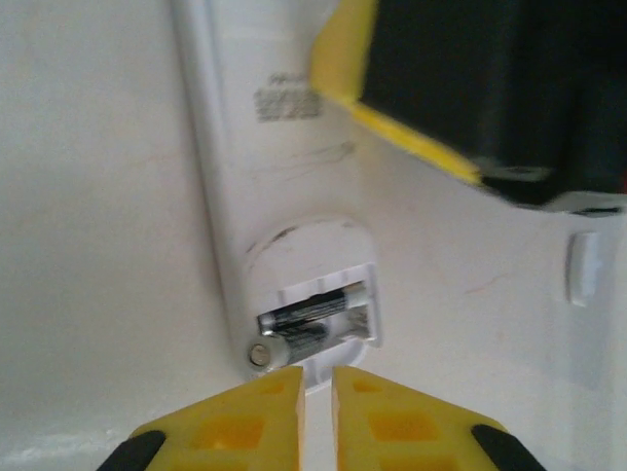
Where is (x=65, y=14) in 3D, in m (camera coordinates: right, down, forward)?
(-0.065, -0.058, 0.105)

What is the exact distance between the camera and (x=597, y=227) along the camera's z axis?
295 millimetres

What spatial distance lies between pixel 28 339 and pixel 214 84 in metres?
0.086

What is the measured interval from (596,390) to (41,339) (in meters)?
0.373

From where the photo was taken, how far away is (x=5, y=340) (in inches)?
4.07

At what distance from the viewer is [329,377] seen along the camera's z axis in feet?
0.488

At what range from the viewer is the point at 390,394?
0.075 metres

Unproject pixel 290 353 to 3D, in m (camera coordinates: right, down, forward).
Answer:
(-0.007, 0.038, 0.129)

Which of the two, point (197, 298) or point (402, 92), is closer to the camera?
point (402, 92)

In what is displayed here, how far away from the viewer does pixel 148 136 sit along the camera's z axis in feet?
0.390

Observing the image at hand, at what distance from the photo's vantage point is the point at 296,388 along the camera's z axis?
79 millimetres

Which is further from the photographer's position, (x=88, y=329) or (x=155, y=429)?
(x=88, y=329)

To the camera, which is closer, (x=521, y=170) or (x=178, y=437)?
(x=178, y=437)

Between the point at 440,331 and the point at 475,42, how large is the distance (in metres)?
0.149

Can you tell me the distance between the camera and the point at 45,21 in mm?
103

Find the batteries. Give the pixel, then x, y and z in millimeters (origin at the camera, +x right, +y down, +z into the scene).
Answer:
(303,327), at (-3, 31, 137)

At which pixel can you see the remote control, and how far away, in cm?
[240, 144], 11.8 cm

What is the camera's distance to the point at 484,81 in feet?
0.279

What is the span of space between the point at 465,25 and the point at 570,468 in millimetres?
345
